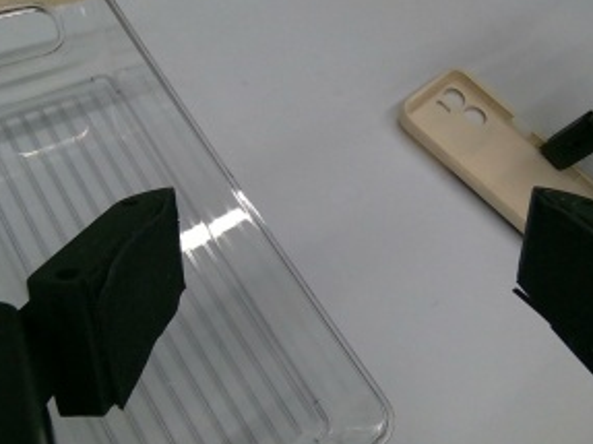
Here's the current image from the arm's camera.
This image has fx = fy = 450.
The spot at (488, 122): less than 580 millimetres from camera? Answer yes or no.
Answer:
Yes
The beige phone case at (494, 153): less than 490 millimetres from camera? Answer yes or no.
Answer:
Yes
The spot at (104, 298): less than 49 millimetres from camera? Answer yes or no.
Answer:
No
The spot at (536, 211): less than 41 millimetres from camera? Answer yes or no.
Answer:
No
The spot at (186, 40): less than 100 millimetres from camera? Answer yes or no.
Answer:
No
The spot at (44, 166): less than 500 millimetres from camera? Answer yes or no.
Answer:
Yes
